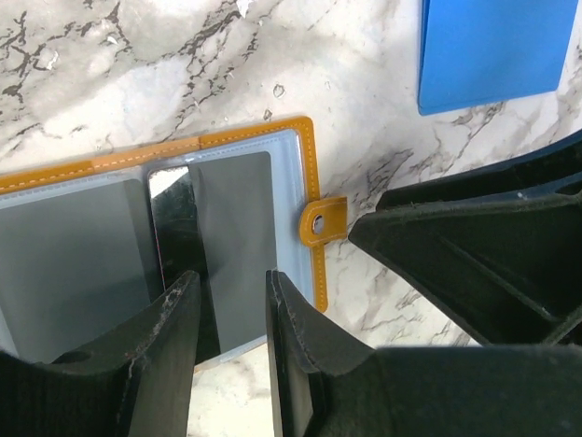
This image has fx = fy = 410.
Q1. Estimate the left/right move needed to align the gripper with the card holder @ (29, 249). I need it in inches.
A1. left by 2.7 inches

